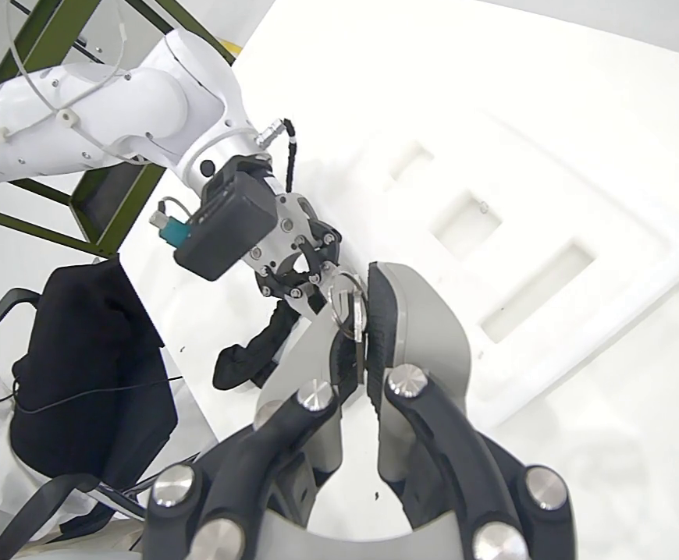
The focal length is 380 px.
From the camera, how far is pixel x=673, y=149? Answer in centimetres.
27.3 cm.
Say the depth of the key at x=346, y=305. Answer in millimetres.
114 mm.
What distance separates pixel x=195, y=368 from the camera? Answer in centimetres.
53.0 cm.
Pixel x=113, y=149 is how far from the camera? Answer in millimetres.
330 mm.
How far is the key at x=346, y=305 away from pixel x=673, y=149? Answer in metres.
0.334 m.
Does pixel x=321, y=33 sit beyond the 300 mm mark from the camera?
Yep.
